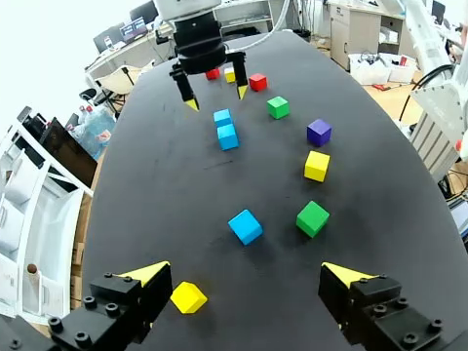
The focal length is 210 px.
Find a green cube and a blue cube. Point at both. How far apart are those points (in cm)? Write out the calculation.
Green cube: pixel (311, 219), depth ~ 24.2 cm
Blue cube: pixel (247, 227), depth ~ 25.4 cm
Gap across the image ~ 8.0 cm
Depth gap = 25.4 - 24.2 = 1.2 cm
Total distance = sqrt(gap across the image**2 + depth gap**2) = sqrt(8.0**2 + 1.2**2) = 8.1 cm
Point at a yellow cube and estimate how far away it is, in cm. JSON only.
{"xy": [316, 167], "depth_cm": 27.7}
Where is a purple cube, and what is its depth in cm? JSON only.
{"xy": [318, 132], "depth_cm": 30.8}
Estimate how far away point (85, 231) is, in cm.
128.7
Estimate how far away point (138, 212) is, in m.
0.34
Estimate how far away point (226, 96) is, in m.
0.46
